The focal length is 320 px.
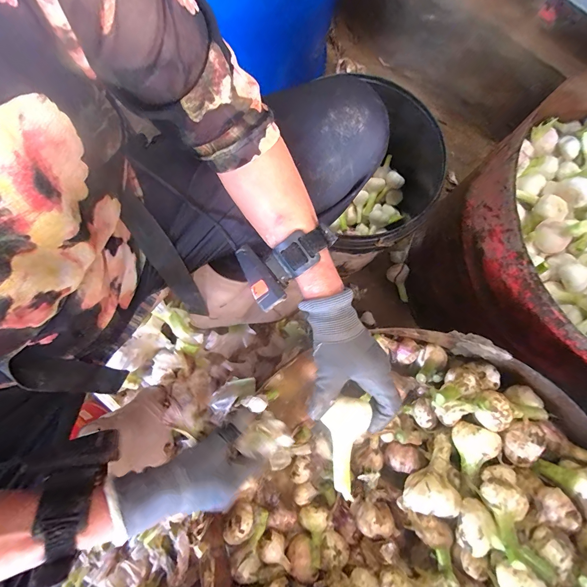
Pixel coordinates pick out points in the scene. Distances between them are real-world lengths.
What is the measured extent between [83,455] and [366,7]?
129.5cm

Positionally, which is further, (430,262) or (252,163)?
(430,262)

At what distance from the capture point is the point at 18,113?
16.5cm

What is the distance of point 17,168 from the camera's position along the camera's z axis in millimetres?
166

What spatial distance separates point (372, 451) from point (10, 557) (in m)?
0.455

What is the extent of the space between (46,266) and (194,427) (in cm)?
39.3

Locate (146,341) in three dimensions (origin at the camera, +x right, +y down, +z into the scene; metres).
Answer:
(-0.271, 0.089, 0.581)

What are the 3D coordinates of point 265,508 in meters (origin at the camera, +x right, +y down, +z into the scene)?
(-0.045, 0.352, 0.517)

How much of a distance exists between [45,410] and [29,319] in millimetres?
179

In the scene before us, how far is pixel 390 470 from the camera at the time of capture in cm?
53.0

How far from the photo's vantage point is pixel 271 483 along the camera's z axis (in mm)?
528

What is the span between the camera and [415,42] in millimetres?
940

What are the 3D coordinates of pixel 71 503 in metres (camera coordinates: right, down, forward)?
(-0.178, 0.168, 0.253)

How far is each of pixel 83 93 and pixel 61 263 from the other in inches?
4.39

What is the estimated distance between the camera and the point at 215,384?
0.548m

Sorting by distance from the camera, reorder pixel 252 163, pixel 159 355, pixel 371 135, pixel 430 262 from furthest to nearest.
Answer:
pixel 430 262 → pixel 159 355 → pixel 371 135 → pixel 252 163

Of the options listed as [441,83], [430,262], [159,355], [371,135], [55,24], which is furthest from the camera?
[441,83]

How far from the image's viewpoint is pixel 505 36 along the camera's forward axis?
0.824 meters

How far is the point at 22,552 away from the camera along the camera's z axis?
0.760ft

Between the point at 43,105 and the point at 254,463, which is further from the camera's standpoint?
the point at 254,463

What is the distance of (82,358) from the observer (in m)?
0.321

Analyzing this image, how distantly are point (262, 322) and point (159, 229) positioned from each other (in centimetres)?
28.2

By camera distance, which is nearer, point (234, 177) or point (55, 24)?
point (55, 24)
